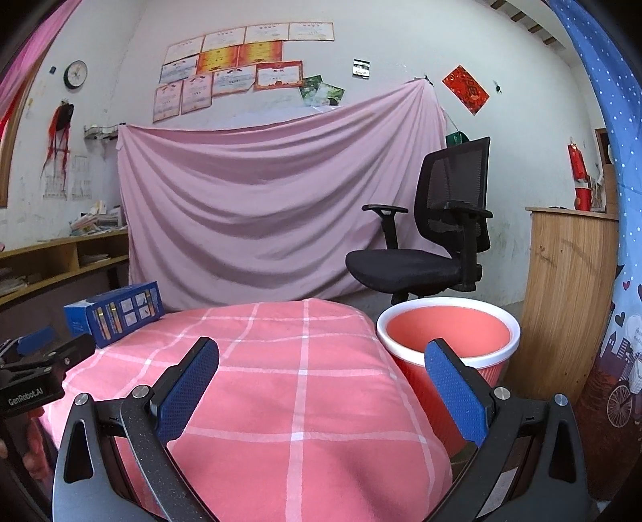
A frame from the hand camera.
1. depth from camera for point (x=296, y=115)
about 1130mm
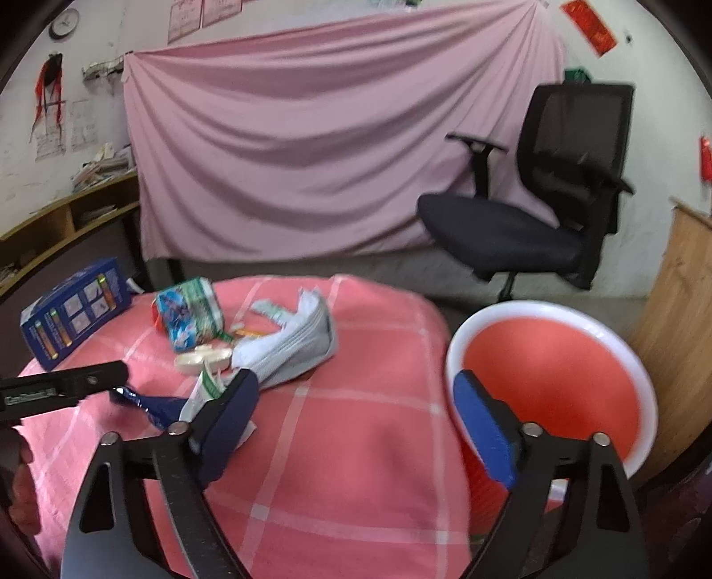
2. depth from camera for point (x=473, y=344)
about 288mm
